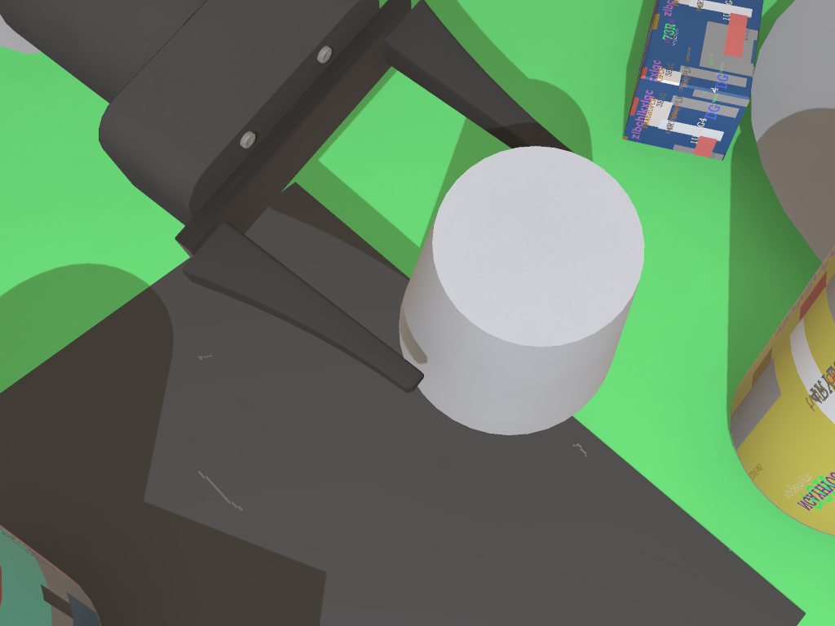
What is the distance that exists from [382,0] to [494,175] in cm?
25.8

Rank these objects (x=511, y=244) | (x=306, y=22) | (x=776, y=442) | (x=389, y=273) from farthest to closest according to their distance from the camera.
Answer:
(x=389, y=273)
(x=776, y=442)
(x=306, y=22)
(x=511, y=244)

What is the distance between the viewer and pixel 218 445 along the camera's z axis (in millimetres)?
313

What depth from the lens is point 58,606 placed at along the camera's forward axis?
0.788 feet

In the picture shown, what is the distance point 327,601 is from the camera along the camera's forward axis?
0.933 ft

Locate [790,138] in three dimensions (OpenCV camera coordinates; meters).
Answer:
(0.158, -0.074, 0.368)

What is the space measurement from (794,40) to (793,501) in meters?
0.222

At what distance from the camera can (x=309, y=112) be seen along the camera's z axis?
0.838ft

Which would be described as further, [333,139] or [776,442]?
[333,139]

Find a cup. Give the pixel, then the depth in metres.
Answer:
(522,290), 0.209 metres

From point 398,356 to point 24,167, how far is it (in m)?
0.230

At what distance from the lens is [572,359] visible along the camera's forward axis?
0.218 meters

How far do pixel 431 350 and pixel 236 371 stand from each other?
10.8cm

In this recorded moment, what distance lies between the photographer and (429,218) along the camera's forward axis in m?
0.367

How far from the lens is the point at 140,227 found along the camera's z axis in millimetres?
365

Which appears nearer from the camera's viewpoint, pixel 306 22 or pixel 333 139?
pixel 306 22

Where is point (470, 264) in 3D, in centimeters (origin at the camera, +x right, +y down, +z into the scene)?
(1.3, -1.2, 21.0)

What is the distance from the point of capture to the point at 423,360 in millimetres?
264
